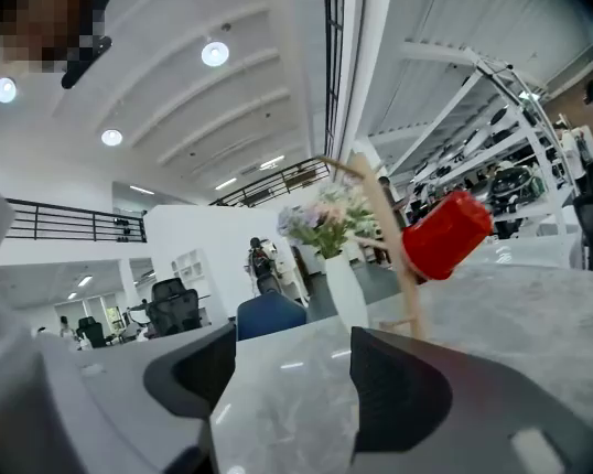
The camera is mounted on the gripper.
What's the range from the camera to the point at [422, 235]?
0.142 m.

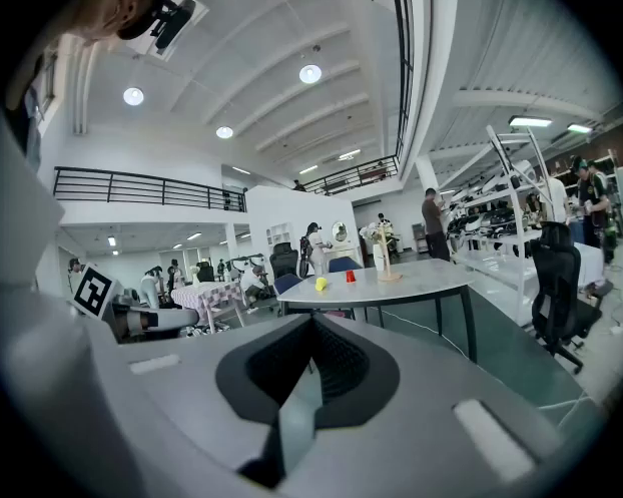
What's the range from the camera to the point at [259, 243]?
5.412 m.

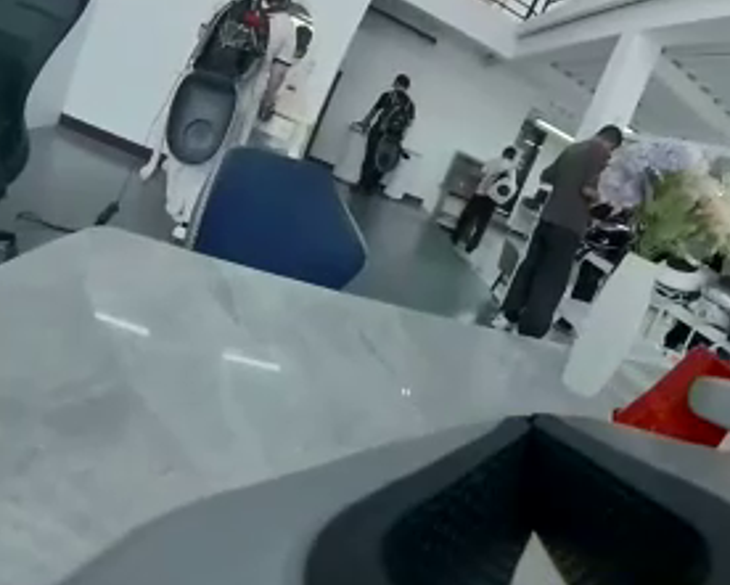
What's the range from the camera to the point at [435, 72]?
4.771 m.

